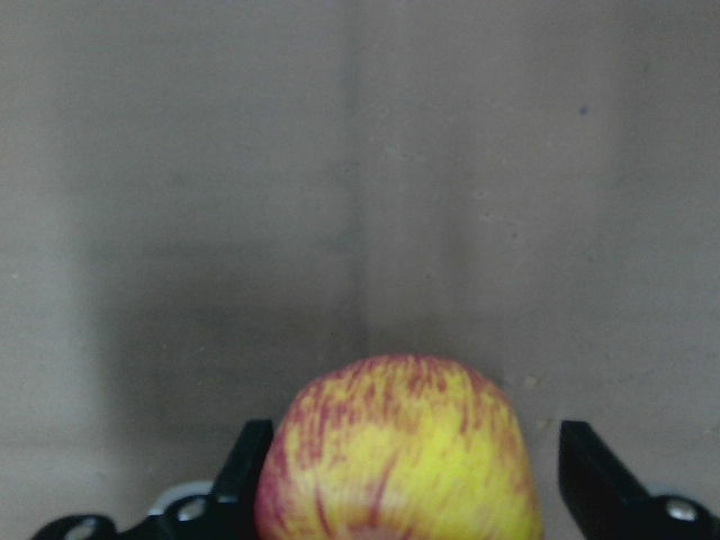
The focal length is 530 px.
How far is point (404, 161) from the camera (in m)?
0.15
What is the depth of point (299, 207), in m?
0.15
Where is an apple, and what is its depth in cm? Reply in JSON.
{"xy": [401, 449], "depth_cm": 10.6}
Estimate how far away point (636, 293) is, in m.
0.15
